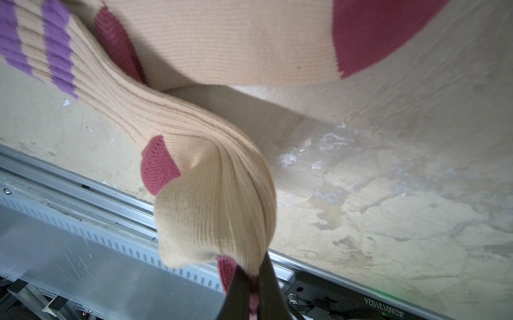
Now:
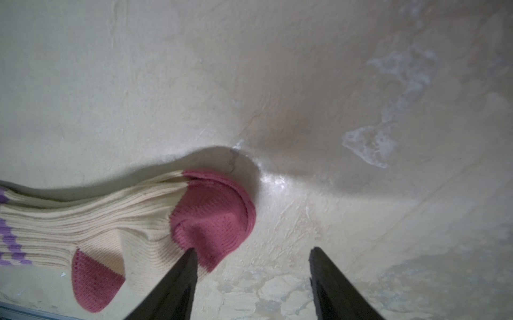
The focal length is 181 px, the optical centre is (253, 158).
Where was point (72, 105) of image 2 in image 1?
out of view
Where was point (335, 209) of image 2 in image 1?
out of view
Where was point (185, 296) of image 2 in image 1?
on the gripper
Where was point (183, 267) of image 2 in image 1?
on the gripper
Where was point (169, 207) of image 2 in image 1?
out of view
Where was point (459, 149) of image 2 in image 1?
out of view
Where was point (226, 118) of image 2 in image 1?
out of view
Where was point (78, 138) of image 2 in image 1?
out of view
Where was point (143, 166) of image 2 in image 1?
out of view
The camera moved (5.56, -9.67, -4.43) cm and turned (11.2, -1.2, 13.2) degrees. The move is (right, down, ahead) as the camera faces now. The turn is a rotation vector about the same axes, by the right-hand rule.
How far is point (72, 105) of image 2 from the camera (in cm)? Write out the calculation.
Match in image 1: out of view, so can't triangulate
Depth by eye ≈ 11.9 cm
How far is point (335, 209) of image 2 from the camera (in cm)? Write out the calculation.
Match in image 1: out of view, so can't triangulate
Depth by eye ≈ 12.6 cm
